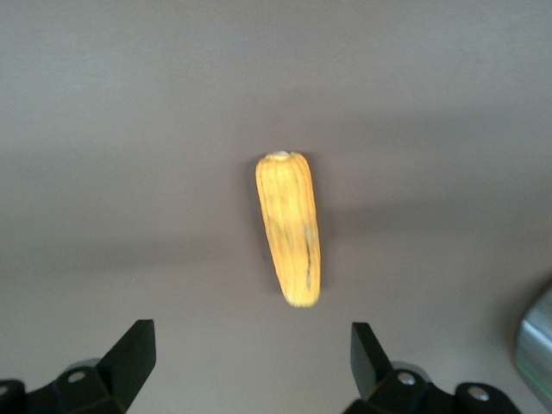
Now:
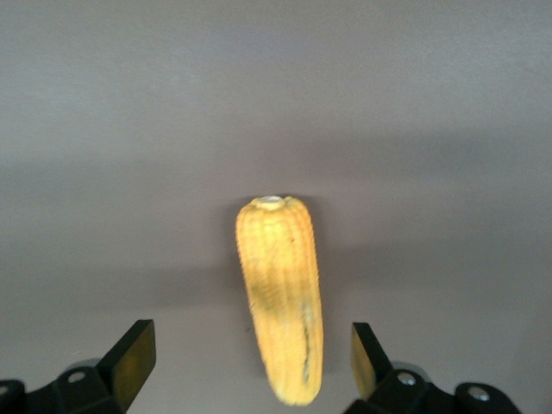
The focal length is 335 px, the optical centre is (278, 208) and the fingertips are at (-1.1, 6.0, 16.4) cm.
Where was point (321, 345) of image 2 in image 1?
[318, 260]
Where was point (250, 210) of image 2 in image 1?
[266, 161]
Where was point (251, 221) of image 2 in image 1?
[267, 168]
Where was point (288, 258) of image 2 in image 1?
[294, 194]
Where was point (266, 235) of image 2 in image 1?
[279, 178]
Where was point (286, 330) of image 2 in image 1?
[294, 248]
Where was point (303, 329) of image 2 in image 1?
[305, 247]
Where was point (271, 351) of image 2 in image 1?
[282, 264]
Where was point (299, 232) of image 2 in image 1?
[301, 175]
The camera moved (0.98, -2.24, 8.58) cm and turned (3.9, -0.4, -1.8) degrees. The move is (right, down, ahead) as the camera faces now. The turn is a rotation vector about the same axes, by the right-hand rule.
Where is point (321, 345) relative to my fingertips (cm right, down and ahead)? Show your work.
In image 1: (318, 260)
Lens distortion: small
Corrected for the turn = (318, 260) rotated by (-3.9, 0.4, 1.8) degrees = (319, 285)
Disparity in y = 285 - 345 = -60 px
Pixels from centre = 285 - 208 = 77 px
Depth = (focal length * move down - pixels from centre * move ahead) / disparity = (335 * (-2.24) - 77 * 8.58) / (-60) = (-750.4 - 660.66) / (-60) = -1411.06 / (-60) = 23.5 cm
Right of the camera = (x - centre x) * depth / focal length = (321 - 278) * 23.5 / 335 = 3.0 cm
Down from the camera = (y - centre y) * depth / focal length = (345 - 208) * 23.5 / 335 = 9.6 cm
Offset = (right, down, depth) - fingertips = (3.0, 9.6, 23.5) - (-1.1, 6.0, 16.4) = (4.1, 3.6, 7.1) cm
Would closing now pinch that exact spot? no
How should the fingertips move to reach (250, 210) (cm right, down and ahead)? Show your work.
In image 1: (266, 161)
Lens distortion: small
Corrected for the turn = (266, 161) rotated by (-3.9, 0.4, 1.8) degrees = (270, 184)
Disparity in y = 184 - 210 = -26 px
Pixels from centre = 184 - 208 = -24 px
Depth = (focal length * move down - pixels from centre * move ahead) / disparity = (335 * (-2.24) - (-24) * 8.58) / (-26) = (-750.4 - (-205.92)) / (-26) = -544.48 / (-26) = 20.9 cm
Right of the camera = (x - centre x) * depth / focal length = (250 - 278) * 20.9 / 335 = -1.7 cm
Down from the camera = (y - centre y) * depth / focal length = (210 - 208) * 20.9 / 335 = 0.1 cm
Offset = (right, down, depth) - fingertips = (-1.7, 0.1, 20.9) - (-1.1, 6.0, 16.4) = (-0.6, -5.9, 4.5) cm
Would closing now pinch that exact spot? no
